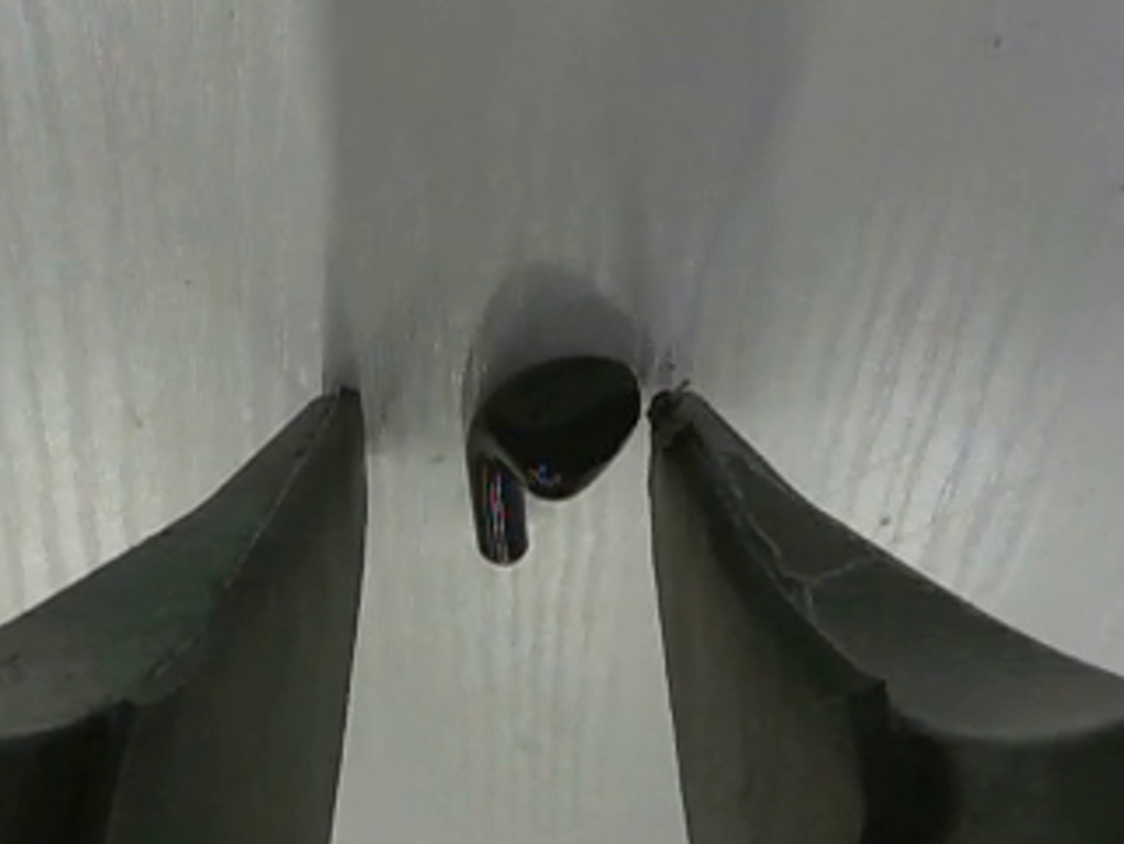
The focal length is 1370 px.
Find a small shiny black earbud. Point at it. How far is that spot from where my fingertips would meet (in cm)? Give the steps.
Where the fingertips would meet: at (508, 418), depth ≈ 14.9 cm
Small shiny black earbud: at (562, 418), depth ≈ 14.4 cm
Ahead = object depth - fingertip depth = 14.4 - 14.9 = -0.5 cm
Right of the fingertips ≈ 0.6 cm
Down from the fingertips ≈ -0.1 cm
Total distance = √(ahead² + right² + down²) = √((-0.5)² + 0.6² + (-0.1)²) = 0.8 cm
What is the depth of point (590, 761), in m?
0.199
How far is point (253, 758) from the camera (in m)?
0.085
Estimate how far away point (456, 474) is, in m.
0.157
